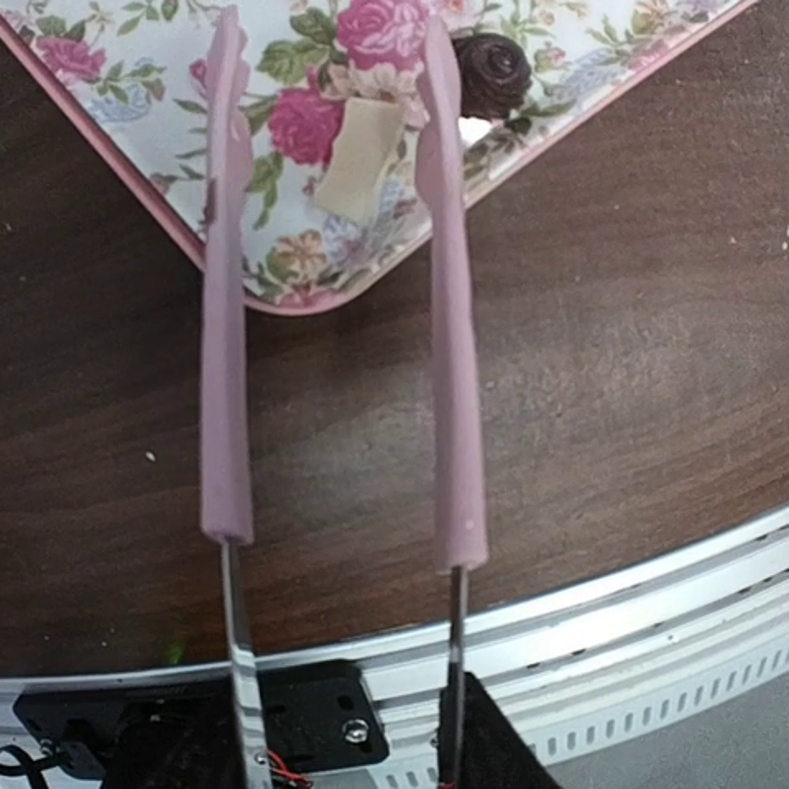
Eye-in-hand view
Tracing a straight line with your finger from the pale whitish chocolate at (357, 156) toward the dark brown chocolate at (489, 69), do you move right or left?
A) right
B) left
A
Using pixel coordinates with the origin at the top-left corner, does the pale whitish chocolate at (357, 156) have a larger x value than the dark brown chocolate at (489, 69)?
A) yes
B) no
B
